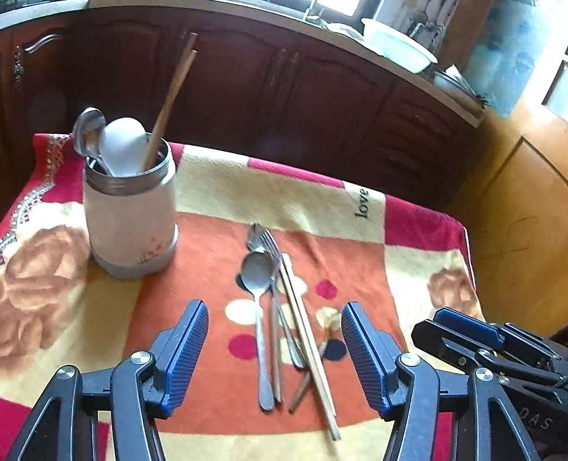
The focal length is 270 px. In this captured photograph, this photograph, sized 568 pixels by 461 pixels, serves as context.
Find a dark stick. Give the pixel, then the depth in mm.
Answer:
(304, 383), 241 mm

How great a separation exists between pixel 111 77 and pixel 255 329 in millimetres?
1060

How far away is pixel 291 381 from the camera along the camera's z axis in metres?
0.241

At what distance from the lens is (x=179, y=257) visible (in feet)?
0.978

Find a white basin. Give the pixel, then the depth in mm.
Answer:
(400, 44), 811 mm

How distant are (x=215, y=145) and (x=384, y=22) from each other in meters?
1.180

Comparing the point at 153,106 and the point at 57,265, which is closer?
the point at 57,265

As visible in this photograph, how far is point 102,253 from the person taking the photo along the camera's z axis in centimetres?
22.9

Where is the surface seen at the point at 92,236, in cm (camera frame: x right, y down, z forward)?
(-19.0, 0.4, 22.0)

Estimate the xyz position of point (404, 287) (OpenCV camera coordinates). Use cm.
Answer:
(19.4, 8.9, 39.6)

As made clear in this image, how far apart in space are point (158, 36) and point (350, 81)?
71.8 cm

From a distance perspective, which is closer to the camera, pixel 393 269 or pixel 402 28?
pixel 393 269

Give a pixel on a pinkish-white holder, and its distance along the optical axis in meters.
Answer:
[131,223], 0.209 meters

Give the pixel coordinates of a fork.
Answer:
(271, 242)

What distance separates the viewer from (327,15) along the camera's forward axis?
113.0cm

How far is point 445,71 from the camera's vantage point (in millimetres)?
920

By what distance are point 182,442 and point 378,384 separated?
19.8cm

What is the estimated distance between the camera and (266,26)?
2.373 feet

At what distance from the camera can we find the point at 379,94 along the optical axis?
909 mm

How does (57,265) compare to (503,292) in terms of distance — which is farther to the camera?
(503,292)

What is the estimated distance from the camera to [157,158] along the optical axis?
0.232 m
